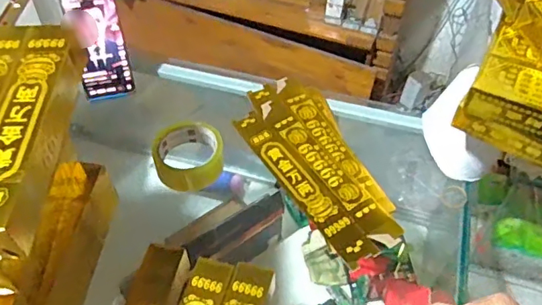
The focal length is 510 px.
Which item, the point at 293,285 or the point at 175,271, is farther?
the point at 293,285

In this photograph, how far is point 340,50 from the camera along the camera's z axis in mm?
1633

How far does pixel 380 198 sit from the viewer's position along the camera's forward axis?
25.02 inches

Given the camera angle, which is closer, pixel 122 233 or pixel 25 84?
pixel 25 84

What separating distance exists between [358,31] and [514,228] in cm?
84.1

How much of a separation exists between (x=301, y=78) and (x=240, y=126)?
98.7cm

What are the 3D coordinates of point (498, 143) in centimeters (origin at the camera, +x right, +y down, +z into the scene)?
(24.8, -1.0, 55.7)

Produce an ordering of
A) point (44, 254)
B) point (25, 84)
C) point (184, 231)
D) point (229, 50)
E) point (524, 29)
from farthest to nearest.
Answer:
point (229, 50) > point (184, 231) > point (524, 29) > point (44, 254) > point (25, 84)

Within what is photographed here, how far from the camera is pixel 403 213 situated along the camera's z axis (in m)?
0.93

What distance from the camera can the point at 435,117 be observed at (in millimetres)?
712

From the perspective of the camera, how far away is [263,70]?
1717 millimetres

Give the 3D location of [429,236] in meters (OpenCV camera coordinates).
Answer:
(0.275, 0.146, 0.888)

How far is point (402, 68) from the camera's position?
189.3 centimetres

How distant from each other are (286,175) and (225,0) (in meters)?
1.15

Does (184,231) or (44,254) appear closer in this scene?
(44,254)

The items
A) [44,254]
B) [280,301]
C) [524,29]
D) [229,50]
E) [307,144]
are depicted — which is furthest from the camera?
[229,50]

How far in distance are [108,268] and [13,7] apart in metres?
0.46

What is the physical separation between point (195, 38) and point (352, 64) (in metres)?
0.53

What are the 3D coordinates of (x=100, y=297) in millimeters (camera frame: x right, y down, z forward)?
(-301, 256, 904)

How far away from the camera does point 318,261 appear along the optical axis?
0.86 meters

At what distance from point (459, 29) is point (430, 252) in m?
1.08

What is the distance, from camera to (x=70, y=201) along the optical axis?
1.895 feet

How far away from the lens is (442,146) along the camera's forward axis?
70.0cm
